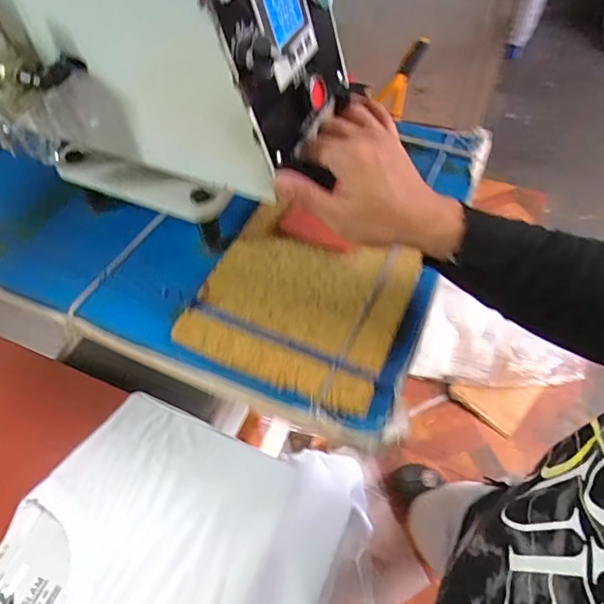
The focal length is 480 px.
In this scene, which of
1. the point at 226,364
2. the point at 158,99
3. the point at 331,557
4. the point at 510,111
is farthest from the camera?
the point at 510,111

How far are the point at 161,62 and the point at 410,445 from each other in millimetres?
1291

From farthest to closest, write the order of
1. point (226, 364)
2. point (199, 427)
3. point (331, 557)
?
point (199, 427) > point (331, 557) > point (226, 364)

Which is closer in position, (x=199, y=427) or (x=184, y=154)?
(x=184, y=154)

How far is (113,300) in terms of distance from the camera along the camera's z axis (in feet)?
1.525

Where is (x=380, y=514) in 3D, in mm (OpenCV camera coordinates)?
(205, 558, 1260)

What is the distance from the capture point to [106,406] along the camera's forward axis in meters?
0.524

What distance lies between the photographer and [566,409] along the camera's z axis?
1.448 m

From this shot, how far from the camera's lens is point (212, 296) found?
0.449 metres

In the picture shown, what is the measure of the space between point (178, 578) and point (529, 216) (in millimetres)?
1997

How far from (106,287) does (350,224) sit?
0.257 metres

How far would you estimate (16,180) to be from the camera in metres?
0.549

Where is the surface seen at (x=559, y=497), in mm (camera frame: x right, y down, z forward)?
(150, 114, 280)

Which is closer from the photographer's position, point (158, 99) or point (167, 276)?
point (158, 99)

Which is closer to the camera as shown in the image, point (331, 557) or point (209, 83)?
point (209, 83)

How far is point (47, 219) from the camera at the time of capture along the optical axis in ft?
1.768

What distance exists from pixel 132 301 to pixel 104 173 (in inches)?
4.95

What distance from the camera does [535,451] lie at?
1396 millimetres

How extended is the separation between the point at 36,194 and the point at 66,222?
0.167 feet

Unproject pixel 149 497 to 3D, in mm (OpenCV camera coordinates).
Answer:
(-147, 188, 460)

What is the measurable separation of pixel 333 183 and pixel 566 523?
27.0 centimetres

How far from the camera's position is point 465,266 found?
36.3 cm

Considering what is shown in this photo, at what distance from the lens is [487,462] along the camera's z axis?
4.575 feet
